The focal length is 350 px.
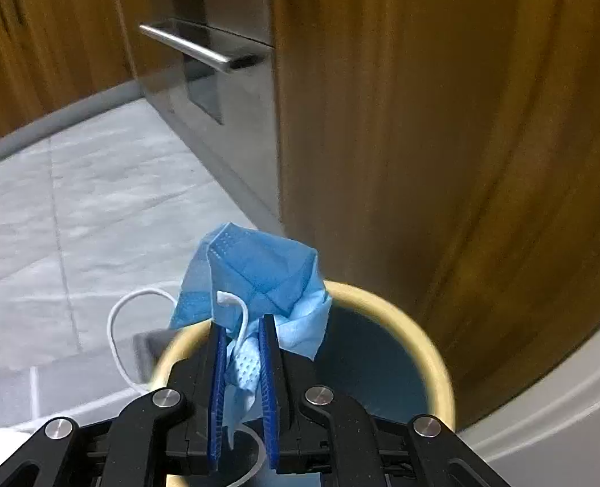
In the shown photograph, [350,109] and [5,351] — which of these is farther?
[5,351]

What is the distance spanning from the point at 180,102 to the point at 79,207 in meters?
0.401

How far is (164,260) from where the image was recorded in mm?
698

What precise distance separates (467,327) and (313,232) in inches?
10.76

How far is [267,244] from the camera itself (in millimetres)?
136

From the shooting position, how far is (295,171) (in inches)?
19.23

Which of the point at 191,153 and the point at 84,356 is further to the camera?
the point at 191,153

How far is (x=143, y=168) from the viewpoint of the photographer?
3.041 ft

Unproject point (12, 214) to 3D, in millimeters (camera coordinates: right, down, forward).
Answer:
(-863, -91, 798)

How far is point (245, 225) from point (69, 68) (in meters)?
0.997

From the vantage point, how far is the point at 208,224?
2.537 ft

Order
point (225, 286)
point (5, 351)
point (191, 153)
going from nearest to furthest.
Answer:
point (225, 286) → point (5, 351) → point (191, 153)

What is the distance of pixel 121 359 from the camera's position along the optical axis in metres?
0.307

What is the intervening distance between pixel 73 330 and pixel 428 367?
628 mm

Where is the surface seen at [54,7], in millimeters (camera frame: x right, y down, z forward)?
(-831, -863, 808)

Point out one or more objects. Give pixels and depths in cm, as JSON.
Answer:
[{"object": "teal bin", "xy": [386, 357], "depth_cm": 33.7}, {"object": "blue face mask", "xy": [261, 272], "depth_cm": 13.1}]

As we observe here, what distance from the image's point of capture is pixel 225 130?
643 mm

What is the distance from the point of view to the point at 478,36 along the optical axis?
182 mm
